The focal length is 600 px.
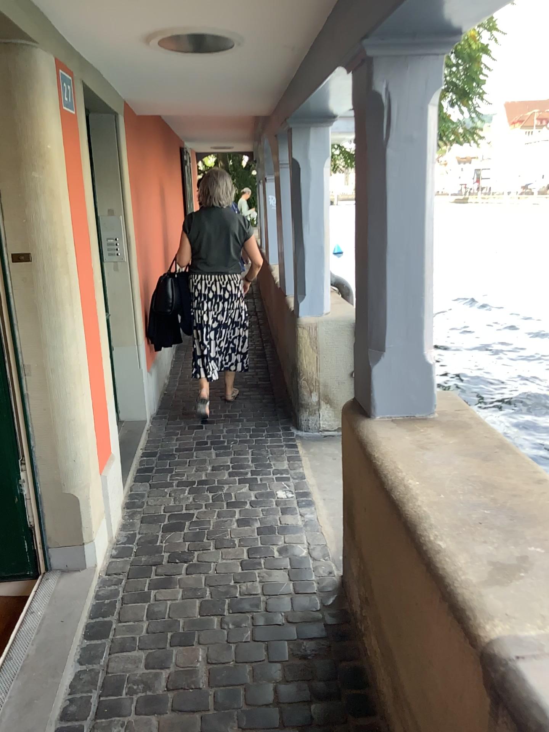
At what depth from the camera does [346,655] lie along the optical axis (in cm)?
197

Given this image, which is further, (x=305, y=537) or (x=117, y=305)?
(x=117, y=305)

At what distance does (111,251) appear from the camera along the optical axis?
3615 mm

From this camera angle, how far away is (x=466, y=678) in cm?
104

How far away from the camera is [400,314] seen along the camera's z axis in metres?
1.93

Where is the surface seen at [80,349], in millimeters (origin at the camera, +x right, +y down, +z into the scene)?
(-734, -35, 2285)

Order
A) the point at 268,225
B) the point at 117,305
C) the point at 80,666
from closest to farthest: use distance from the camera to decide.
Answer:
the point at 80,666, the point at 117,305, the point at 268,225

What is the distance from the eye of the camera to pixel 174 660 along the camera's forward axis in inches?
77.2

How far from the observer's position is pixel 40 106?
2053 mm

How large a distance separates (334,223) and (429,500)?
244 cm

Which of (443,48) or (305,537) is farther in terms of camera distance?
(305,537)

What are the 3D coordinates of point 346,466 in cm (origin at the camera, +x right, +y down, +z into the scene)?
(23, 35, 194)

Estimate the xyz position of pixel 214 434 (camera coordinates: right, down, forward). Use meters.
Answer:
(-0.38, 0.49, 3.88)

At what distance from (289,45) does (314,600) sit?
215 cm

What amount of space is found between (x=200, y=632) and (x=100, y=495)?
2.48 ft

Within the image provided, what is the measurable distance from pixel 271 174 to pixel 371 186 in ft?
9.26

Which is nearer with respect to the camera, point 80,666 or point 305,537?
point 80,666

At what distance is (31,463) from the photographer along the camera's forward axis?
2305 millimetres

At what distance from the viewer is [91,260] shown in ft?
7.91

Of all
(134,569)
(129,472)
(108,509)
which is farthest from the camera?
(129,472)

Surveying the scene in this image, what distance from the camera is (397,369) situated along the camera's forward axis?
1961mm

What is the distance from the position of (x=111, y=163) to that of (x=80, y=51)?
1113 mm

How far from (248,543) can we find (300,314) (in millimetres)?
1716
